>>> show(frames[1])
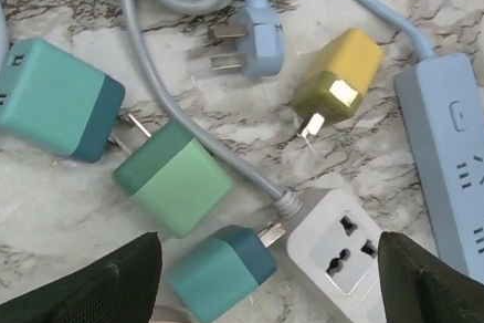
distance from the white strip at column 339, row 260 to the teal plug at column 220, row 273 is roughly 7 centimeters
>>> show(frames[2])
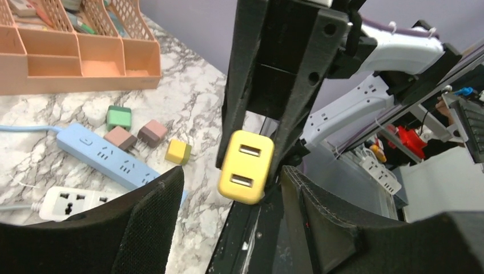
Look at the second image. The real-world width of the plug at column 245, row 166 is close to 3 centimeters.
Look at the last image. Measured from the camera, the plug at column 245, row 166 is 14 centimeters away.
